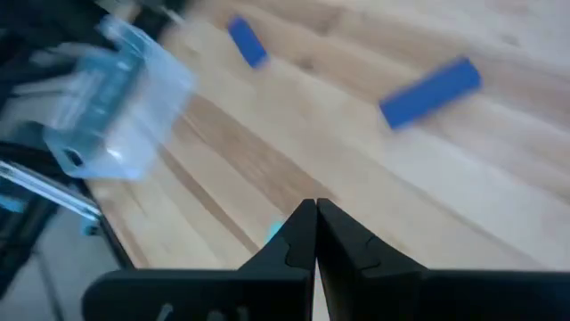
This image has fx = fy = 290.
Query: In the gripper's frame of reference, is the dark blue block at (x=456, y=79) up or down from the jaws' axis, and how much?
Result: Move the gripper 3.7 cm up.
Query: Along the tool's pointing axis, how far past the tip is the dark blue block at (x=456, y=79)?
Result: Looks like 14.0 cm.
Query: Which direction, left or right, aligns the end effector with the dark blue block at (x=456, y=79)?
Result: Right, I think.
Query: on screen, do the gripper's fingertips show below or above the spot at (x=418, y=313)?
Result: In the photo, the gripper's fingertips are above the spot at (x=418, y=313).
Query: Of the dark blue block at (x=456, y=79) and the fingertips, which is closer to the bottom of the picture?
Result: The fingertips are nearer the bottom of the picture than the dark blue block at (x=456, y=79).
